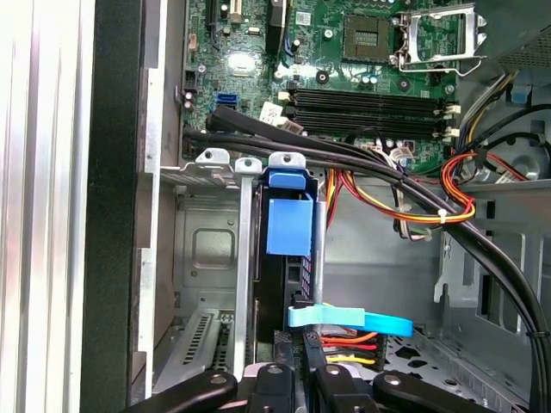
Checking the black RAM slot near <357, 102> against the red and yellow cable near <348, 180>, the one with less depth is the red and yellow cable.
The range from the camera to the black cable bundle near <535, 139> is 326 millimetres.
